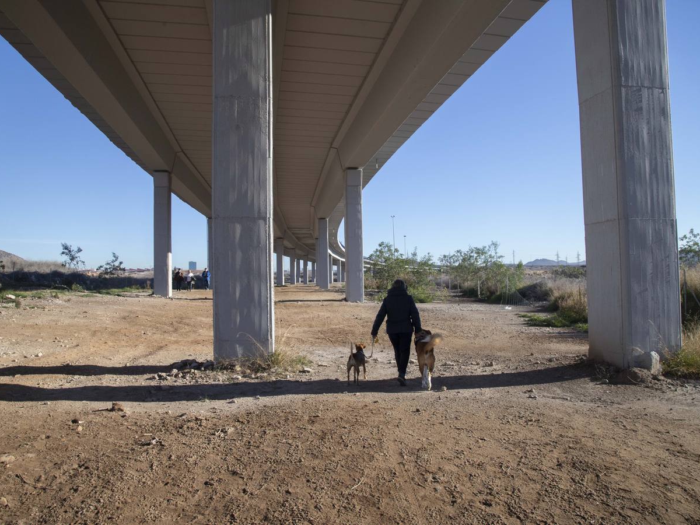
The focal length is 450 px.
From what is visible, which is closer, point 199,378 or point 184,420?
point 184,420

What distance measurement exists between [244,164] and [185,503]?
512 cm

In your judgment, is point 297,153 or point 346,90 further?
point 297,153

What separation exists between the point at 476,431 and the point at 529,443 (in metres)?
0.48

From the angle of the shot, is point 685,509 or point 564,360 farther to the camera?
point 564,360

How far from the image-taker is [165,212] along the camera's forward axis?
22.4 metres

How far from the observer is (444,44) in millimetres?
9508

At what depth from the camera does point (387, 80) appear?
485 inches

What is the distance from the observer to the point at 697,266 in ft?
44.1

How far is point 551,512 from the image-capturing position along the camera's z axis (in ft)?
9.33

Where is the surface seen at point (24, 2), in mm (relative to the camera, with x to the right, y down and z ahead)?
(-5670, -4529, 7553)

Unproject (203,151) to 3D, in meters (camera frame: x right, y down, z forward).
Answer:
(-7.08, -5.37, 21.32)

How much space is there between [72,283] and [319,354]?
2532 centimetres

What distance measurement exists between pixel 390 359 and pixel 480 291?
2417 centimetres

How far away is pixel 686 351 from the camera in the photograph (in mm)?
6410

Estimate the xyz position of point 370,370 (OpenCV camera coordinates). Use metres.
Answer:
(0.33, 1.80, 7.46)

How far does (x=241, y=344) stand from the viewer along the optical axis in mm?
6810

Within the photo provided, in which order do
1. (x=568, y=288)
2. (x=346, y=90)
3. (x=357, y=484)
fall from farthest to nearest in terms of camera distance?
(x=568, y=288)
(x=346, y=90)
(x=357, y=484)

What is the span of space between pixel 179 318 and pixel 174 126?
8.12m

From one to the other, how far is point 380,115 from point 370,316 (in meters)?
6.63

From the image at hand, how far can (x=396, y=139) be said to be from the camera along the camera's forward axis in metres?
17.5

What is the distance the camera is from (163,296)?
22.7m

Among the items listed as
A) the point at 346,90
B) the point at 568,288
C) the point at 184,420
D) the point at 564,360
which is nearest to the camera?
the point at 184,420
